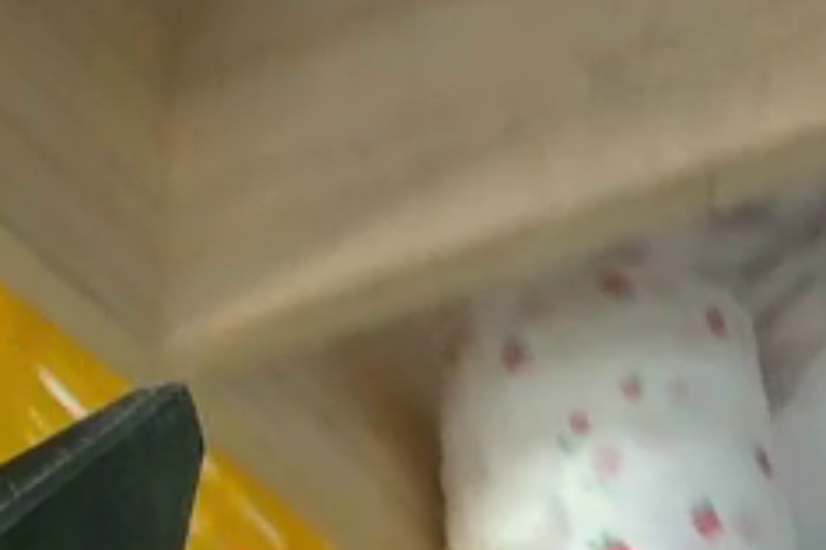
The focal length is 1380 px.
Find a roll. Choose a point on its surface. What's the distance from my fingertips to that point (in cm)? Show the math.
Where the fingertips would meet: at (535, 428), depth ≈ 14.9 cm
Roll: at (621, 527), depth ≈ 37.2 cm
Ahead = object depth - fingertip depth = 37.2 - 14.9 = 22.3 cm
Right of the fingertips ≈ 1.4 cm
Down from the fingertips ≈ 5.5 cm
Distance = √(ahead² + right² + down²) = √(22.3² + 1.4² + 5.5²) = 23.0 cm
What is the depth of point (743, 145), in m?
0.294
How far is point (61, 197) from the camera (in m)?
0.303
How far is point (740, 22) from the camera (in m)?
0.314
